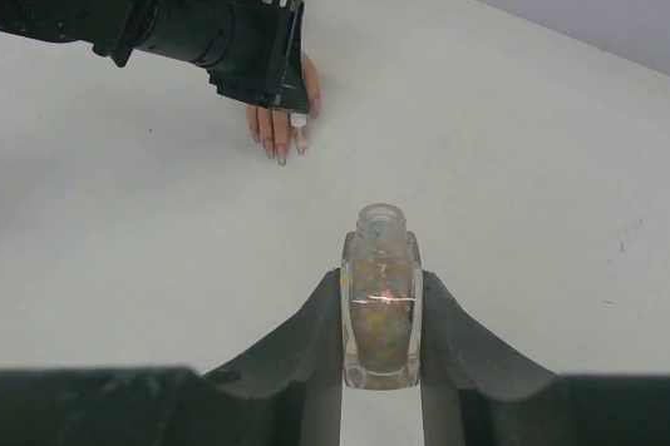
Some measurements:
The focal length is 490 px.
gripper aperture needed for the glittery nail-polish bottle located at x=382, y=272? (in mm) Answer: 20mm.
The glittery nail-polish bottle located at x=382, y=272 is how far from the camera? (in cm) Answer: 12.4cm.
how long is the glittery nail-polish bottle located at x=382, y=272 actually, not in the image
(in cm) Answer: 4.8cm.
